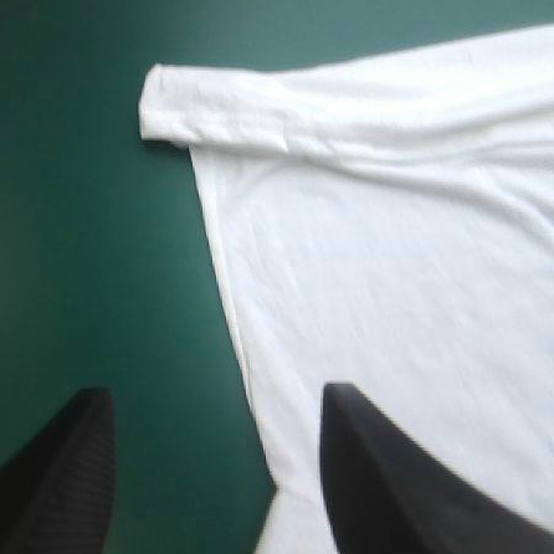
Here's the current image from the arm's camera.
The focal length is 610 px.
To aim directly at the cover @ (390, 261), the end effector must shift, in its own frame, down.
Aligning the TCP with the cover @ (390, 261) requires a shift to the right.
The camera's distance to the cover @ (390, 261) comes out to 386 mm.
